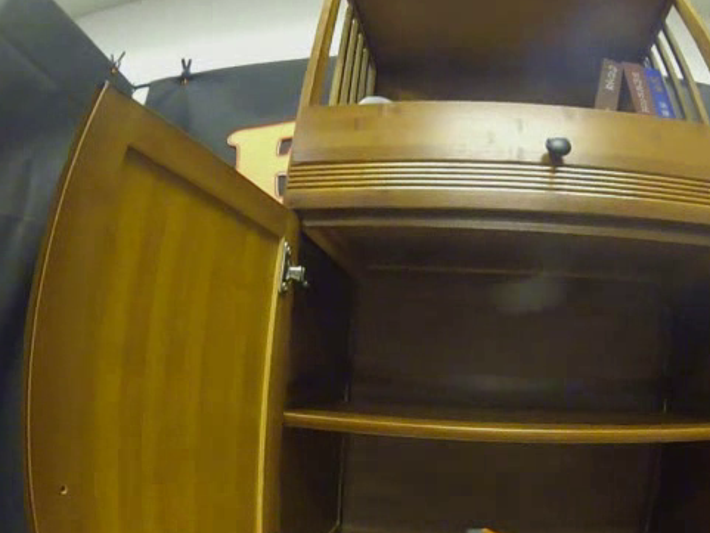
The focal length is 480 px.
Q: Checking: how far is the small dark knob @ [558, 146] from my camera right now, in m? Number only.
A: 0.444
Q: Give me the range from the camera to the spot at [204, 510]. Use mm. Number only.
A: 320
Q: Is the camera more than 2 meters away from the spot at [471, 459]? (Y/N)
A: N
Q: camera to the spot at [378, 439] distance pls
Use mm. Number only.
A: 764
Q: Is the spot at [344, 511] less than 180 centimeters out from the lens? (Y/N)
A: Y
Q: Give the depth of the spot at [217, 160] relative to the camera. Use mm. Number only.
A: 362
